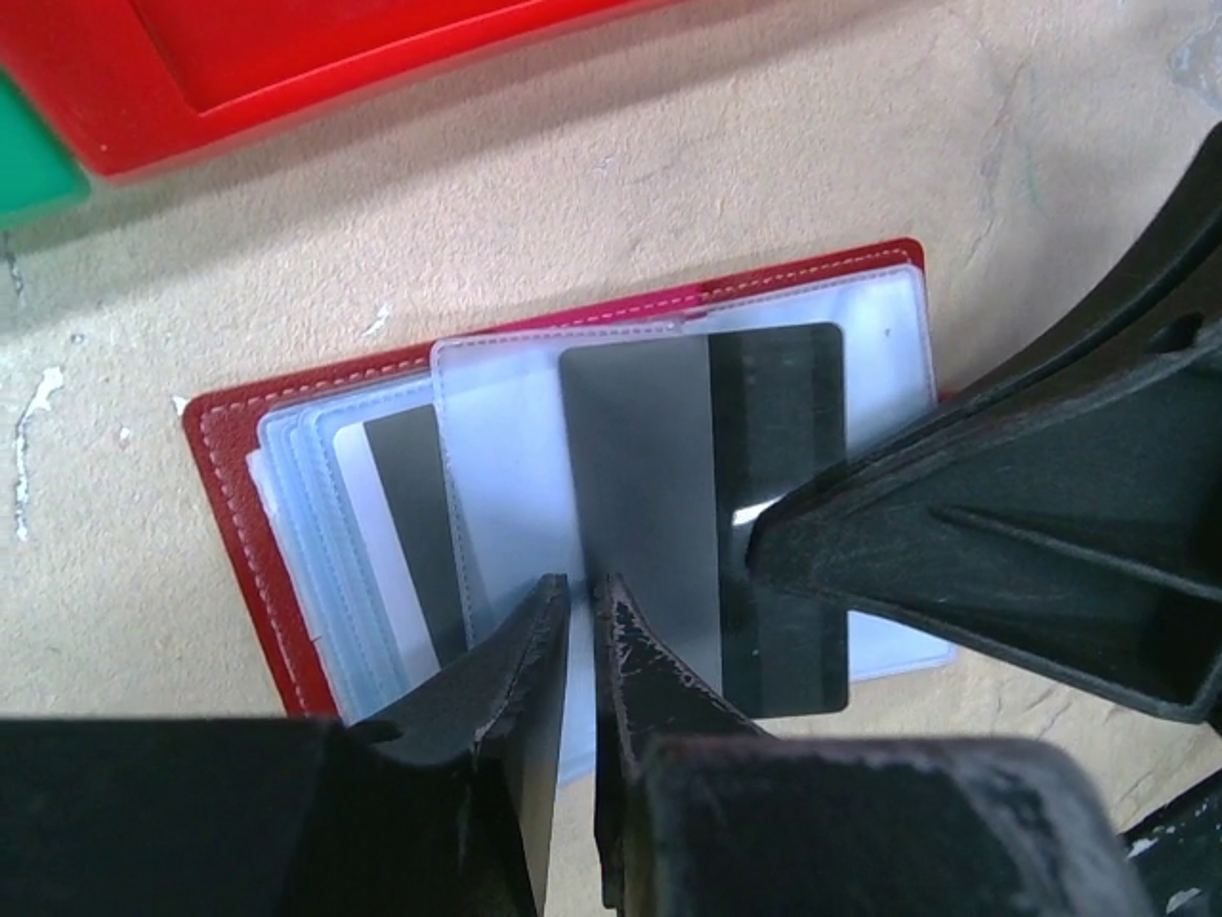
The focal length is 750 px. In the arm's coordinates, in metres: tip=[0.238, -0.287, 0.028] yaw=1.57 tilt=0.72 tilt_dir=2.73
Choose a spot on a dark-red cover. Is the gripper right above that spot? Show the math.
Dark-red cover: pixel (222, 419)
Spot straight below the gripper: (557, 565)
Gap right in the picture ≈ -0.062 m
Gap up in the picture ≈ 0.035 m
Picture right, in the arm's axes = (cos(yaw), sin(yaw)) = (cos(1.57), sin(1.57)) = (0.001, 1.000)
Picture up, in the arm's axes = (-sin(yaw), cos(yaw)) = (-1.000, 0.001)
Move = gap right * picture right + gap up * picture up = -0.062 * (0.001, 1.000) + 0.035 * (-1.000, 0.001) = (-0.035, -0.062) m
Target = tip + move = (0.238, -0.287) + (-0.035, -0.062) = (0.203, -0.349) m
Distance to move = sqrt((-0.035)^2 + (-0.062)^2) = 0.071 m
Lined up (within 0.02 m)? 0.071 >= 0.02, so no
